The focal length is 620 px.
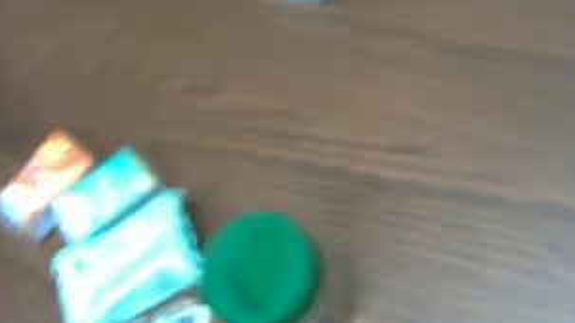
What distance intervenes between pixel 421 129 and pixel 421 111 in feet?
0.046

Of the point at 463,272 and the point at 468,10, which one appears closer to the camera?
the point at 463,272

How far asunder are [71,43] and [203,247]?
0.898 ft

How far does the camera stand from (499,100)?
422mm

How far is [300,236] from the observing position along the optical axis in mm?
336

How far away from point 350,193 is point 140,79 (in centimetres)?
22.9

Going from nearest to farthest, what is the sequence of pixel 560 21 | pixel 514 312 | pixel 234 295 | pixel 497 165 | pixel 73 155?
pixel 234 295, pixel 514 312, pixel 497 165, pixel 560 21, pixel 73 155

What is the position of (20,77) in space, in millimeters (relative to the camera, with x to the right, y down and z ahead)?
(-256, -81, 603)

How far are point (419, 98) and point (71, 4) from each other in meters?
0.378

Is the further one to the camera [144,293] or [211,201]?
[211,201]

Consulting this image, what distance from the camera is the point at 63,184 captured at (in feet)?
1.583

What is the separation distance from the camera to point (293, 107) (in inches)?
18.82

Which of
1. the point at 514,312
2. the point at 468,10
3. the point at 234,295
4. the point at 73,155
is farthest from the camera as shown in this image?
the point at 73,155

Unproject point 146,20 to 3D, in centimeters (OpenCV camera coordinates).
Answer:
(-13.1, -13.2, 57.9)

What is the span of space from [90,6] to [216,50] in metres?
0.168

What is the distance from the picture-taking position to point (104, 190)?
46.4cm

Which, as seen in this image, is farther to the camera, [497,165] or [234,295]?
[497,165]

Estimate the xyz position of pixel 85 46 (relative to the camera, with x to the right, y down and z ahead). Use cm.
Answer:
(-19.1, -10.9, 59.2)

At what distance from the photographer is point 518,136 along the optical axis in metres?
0.405

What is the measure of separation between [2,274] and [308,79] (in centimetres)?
28.8

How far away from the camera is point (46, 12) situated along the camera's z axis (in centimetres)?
63.5

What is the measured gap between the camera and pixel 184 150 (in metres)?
0.496

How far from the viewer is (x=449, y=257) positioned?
0.387 m
